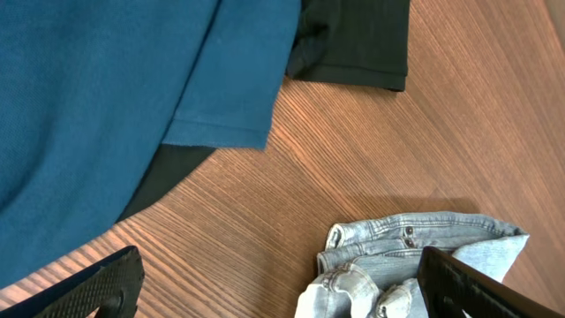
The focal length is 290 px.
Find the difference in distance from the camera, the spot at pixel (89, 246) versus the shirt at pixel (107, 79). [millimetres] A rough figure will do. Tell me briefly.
The gap is 28 millimetres.

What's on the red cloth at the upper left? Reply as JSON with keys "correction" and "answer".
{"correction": "The cloth at the upper left is blue, not red.", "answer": "Nothing is visible on it."}

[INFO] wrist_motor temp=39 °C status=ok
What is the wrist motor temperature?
39 °C

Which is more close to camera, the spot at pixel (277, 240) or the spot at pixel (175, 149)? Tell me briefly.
That would be the spot at pixel (175, 149).

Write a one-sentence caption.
Blue, black and pale denim clothing lies on a wooden surface beneath an open gripper.

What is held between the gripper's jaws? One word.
Nothing

